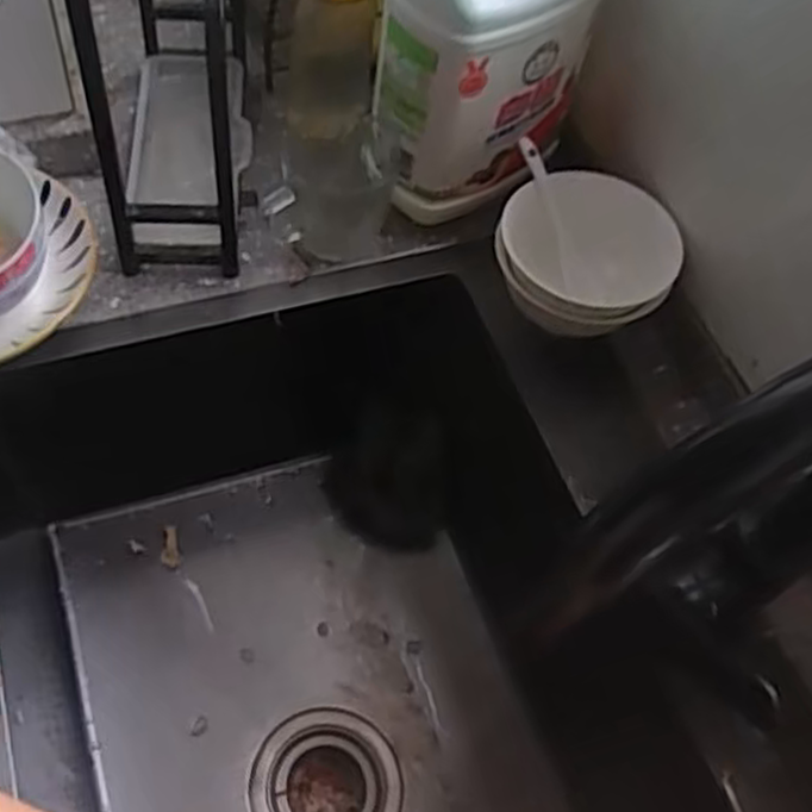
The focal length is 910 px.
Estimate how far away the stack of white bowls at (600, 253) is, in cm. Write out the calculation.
Edge pixels: (495, 250), (685, 250)
Real size ≈ 12.2 cm
Size in pixels = 685 − 495 = 190 px
Depth = focal length × real size ÷ size in pixels = 910 × 12.2 ÷ 190 = 58.4 cm
